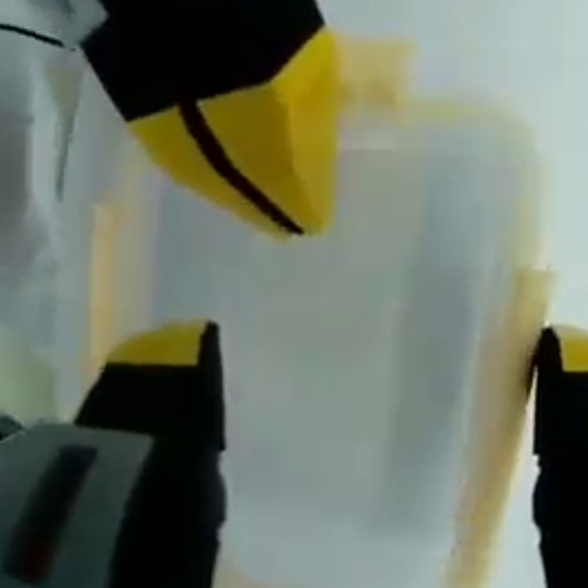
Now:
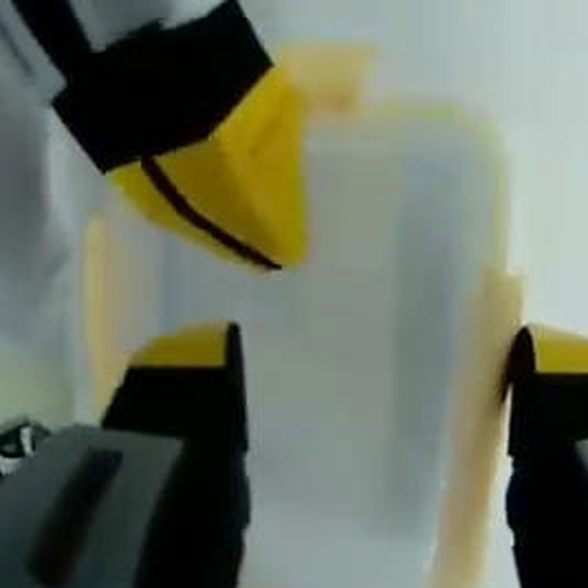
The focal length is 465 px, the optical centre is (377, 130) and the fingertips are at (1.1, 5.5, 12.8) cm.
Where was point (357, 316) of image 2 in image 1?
[375, 308]
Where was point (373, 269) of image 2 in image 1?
[393, 262]
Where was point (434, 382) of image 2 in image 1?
[452, 377]
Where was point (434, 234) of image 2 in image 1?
[461, 228]
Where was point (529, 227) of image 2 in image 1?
[555, 225]
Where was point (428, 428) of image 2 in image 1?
[443, 425]
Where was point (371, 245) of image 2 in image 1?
[394, 237]
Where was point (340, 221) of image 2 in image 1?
[362, 212]
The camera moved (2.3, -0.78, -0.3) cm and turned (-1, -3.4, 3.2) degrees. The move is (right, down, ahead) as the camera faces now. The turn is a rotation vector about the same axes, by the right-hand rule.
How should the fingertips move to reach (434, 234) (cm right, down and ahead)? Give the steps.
Match in image 1: (461, 228)
Lens distortion: small
With the camera's turn undone = (461, 228) rotated by (1, 3.4, -3.2) degrees = (495, 215)
Disparity in x = 495 − 434 = 61 px
Pixels from centre = 495 − 377 = 118 px
Depth = (focal length × move right − pixels from centre × move ahead) / disparity = (465 × 2.3 − 118 × (-0.3)) / 61 = (1069.5 − (-35.4)) / 61 = 1104.9 / 61 = 18.1 cm
Right of the camera = (x − centre x) × depth / focal length = (434 − 377) × 18.1 / 465 = 2.2 cm
Down from the camera = (y − centre y) × depth / focal length = (234 − 130) × 18.1 / 465 = 4.0 cm
From the fingertips = (right, down, depth) − fingertips = (2.2, 4.0, 18.1) − (1.1, 5.5, 12.8) = (1.1, -1.5, 5.3) cm
If I closed now, would that point be between the fingertips? no
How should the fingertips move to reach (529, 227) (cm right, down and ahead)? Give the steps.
Match in image 1: (555, 225)
Lens distortion: large, but it has little effect on this depth
With the camera's turn undone = (555, 225) rotated by (1, 3.4, -3.2) degrees = (592, 208)
Disparity in x = 592 − 529 = 63 px
Pixels from centre = 592 − 377 = 215 px
Depth = (focal length × move right − pixels from centre × move ahead) / disparity = (465 × 2.3 − 215 × (-0.3)) / 63 = (1069.5 − (-64.5)) / 63 = 1134 / 63 = 18.0 cm
Right of the camera ≈ 6.2 cm
Down from the camera ≈ 4.0 cm
From the fingertips = (right, down, depth) − fingertips = (6.2, 4.0, 18.0) − (1.1, 5.5, 12.8) = (5.1, -1.5, 5.2) cm
If I closed now, would that point be between the fingertips? no
